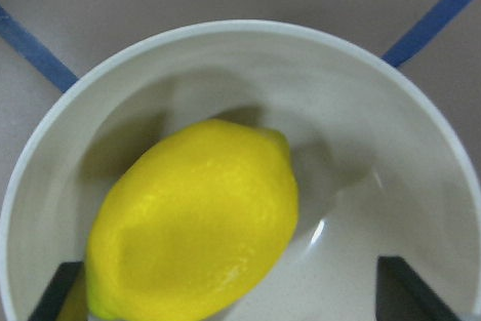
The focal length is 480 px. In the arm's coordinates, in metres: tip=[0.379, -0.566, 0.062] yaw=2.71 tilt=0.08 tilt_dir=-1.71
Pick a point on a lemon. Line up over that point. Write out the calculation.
Lemon: at (193, 226)
Spot straight below the gripper: (227, 263)
Gap right in the image ≈ -0.012 m
Gap up in the image ≈ 0.013 m
Image right, in the arm's axes = (cos(yaw), sin(yaw)) = (cos(2.71), sin(2.71)) = (-0.908, 0.418)
Image up, in the arm's axes = (-sin(yaw), cos(yaw)) = (-0.418, -0.908)
Move = gap right × image right + gap up × image up = -0.012 × (-0.908, 0.418) + 0.013 × (-0.418, -0.908) = (0.005, -0.017) m
Goal = tip + move = (0.379, -0.566) + (0.005, -0.017) = (0.384, -0.583) m
Distance to move = √(0.005² + (-0.017)²) = 0.018 m
Lined up already (within 0.02 m)? 0.018 < 0.02, so yes
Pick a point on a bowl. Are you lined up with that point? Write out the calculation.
Bowl: at (355, 114)
Spot straight below the gripper: (227, 263)
Gap right in the image ≈ 0.051 m
Gap up in the image ≈ 0.050 m
Image right, in the arm's axes = (cos(yaw), sin(yaw)) = (cos(2.71), sin(2.71)) = (-0.908, 0.418)
Image up, in the arm's axes = (-sin(yaw), cos(yaw)) = (-0.418, -0.908)
Move = gap right × image right + gap up × image up = 0.051 × (-0.908, 0.418) + 0.050 × (-0.418, -0.908) = (-0.067, -0.024) m
Goal = tip + move = (0.379, -0.566) + (-0.067, -0.024) = (0.312, -0.590) m
Distance to move = √((-0.067)² + (-0.024)²) = 0.071 m
Lined up (within 0.02 m)? 0.071 ≥ 0.02, so no
